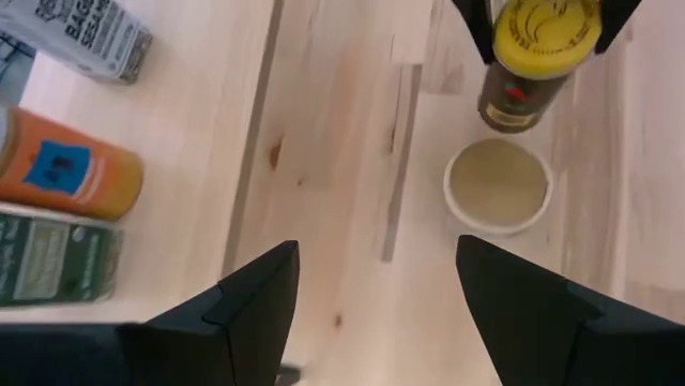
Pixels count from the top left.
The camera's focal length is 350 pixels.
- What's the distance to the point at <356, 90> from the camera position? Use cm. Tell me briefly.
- 35.5 cm from the camera.
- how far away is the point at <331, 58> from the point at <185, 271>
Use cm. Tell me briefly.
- Around 27.2 cm, point to point.
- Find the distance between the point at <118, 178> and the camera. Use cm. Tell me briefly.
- Roughly 19.5 cm.
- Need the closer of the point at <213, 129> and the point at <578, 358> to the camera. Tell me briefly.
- Looks like the point at <578, 358>.
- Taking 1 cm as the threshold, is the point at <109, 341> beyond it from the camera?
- Yes.
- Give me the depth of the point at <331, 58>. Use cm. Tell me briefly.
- 37.2 cm.
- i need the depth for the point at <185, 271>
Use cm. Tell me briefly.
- Somewhere near 19.0 cm.
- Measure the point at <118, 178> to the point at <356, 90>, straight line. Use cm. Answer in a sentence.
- It's about 23.5 cm.
